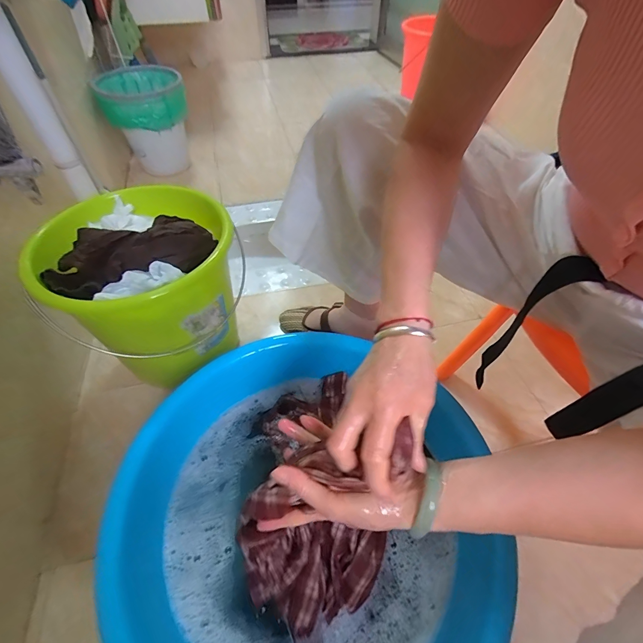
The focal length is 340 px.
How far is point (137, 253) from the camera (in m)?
0.52
